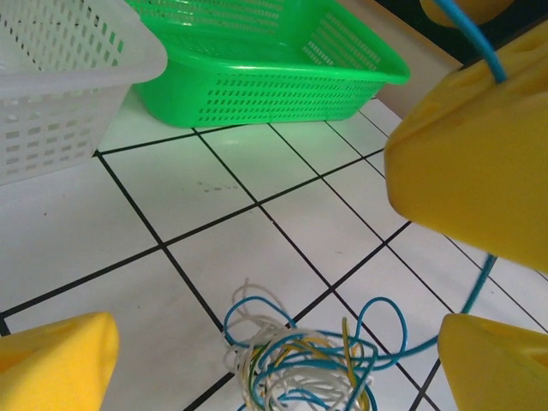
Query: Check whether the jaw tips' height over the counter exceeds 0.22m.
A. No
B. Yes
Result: A
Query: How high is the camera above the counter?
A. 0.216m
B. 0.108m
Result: A
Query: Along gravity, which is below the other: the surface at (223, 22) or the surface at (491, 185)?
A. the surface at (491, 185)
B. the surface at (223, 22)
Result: B
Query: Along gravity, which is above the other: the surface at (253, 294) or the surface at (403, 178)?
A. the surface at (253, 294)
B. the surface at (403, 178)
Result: B
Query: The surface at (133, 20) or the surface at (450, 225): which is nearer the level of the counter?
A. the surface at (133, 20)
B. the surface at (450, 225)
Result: A
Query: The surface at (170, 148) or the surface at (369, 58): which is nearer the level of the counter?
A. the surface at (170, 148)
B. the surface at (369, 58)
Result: A
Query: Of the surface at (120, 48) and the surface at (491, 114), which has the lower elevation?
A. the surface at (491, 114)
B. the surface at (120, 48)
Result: B
